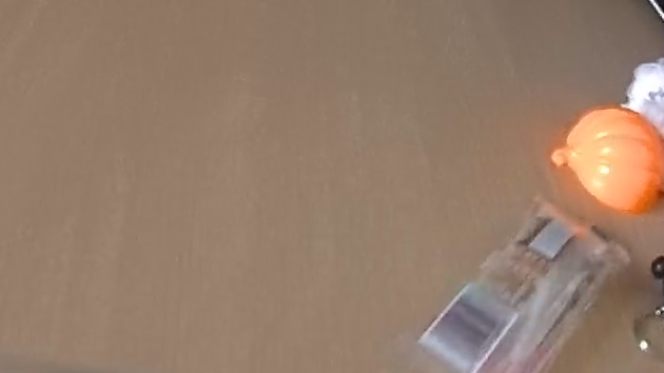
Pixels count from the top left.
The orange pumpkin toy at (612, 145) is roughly 5 cm across.
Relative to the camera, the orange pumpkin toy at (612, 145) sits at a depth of 35 cm.
